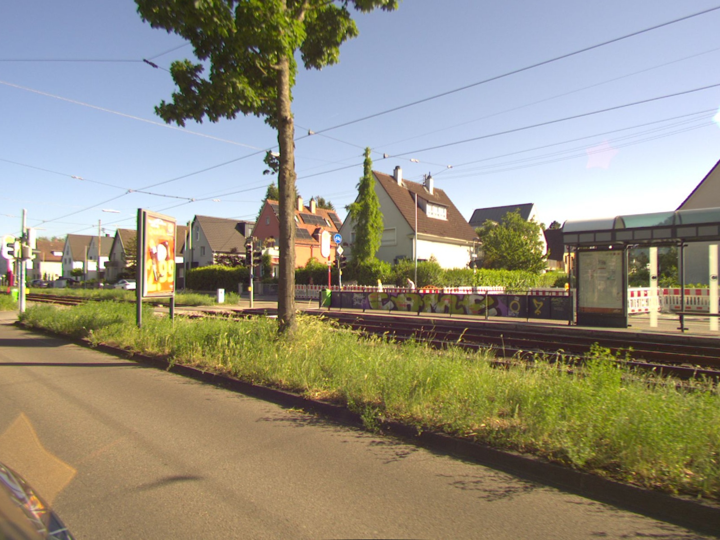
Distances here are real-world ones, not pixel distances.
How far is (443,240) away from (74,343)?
32.3 meters

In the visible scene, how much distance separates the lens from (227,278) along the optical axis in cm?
4531

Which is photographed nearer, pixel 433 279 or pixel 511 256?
pixel 433 279

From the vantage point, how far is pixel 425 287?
96.6 ft

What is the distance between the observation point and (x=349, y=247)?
42.4 meters

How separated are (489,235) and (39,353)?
44.6 metres

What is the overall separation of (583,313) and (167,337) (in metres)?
11.0

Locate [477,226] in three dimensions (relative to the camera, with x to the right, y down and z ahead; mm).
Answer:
(15205, -5522, 57355)

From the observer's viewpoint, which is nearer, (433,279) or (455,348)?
(455,348)

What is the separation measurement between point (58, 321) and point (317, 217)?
4440cm

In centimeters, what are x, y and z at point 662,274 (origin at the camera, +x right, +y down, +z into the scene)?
(799, 10, 1153)

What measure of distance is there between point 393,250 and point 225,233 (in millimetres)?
33828

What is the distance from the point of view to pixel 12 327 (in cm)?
1669

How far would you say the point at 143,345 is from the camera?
31.0 feet

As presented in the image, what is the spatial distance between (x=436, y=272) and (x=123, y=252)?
6990 cm

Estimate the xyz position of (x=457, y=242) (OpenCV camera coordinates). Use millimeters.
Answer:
(9100, -2455, 41269)

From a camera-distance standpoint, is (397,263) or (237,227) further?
(237,227)

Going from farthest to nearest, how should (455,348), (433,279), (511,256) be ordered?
(511,256) > (433,279) > (455,348)

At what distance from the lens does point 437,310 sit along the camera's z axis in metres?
16.3

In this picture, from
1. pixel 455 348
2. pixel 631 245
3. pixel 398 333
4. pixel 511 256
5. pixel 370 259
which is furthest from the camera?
pixel 511 256

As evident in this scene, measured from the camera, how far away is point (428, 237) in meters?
38.2

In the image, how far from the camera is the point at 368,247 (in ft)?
106

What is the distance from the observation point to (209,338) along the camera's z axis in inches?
339
